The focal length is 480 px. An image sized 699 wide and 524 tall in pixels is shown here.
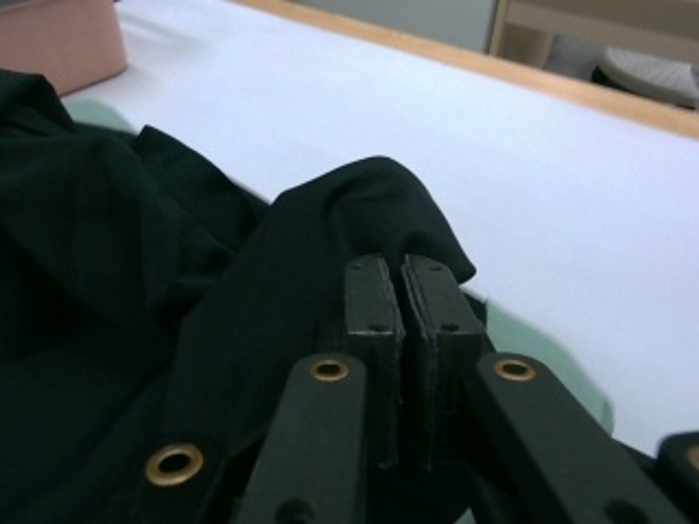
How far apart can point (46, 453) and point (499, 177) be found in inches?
10.96

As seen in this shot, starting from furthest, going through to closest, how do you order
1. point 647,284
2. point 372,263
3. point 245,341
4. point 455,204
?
point 455,204
point 647,284
point 245,341
point 372,263

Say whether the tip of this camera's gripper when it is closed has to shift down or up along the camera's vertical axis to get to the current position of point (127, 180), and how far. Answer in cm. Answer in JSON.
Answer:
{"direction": "up", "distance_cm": 3.5}

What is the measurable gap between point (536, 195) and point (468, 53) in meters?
0.282

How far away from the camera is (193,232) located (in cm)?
16.3

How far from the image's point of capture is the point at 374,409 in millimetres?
78

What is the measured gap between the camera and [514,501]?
59mm

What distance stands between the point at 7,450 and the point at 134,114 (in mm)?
274

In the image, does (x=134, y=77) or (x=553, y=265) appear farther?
(x=134, y=77)

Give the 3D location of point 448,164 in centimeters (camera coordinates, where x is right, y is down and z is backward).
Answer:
(6.7, -6.6, -32.1)

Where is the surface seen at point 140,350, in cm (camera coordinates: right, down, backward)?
(-8.6, 3.6, -19.5)

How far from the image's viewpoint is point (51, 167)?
16.4 cm

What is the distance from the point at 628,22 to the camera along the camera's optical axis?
1.206 m

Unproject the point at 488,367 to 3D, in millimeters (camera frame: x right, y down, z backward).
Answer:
(20, 15, -69)

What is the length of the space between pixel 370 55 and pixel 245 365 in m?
0.401

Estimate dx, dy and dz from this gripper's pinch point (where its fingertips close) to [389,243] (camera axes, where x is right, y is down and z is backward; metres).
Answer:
(0.001, -0.011, -0.013)

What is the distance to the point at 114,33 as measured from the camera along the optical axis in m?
0.395

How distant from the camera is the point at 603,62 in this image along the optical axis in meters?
1.695

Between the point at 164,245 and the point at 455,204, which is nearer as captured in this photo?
the point at 164,245

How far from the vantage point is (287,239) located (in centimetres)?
14.2

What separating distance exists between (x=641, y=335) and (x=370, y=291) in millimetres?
187

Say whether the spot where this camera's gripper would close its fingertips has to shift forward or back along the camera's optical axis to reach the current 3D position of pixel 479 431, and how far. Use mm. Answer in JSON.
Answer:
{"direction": "back", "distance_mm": 46}

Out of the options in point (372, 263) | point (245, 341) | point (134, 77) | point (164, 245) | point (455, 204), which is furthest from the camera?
point (134, 77)

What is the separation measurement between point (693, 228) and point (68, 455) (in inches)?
13.05

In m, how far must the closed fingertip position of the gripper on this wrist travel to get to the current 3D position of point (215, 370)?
0.052

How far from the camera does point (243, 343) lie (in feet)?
0.421

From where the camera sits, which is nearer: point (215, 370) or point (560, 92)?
point (215, 370)
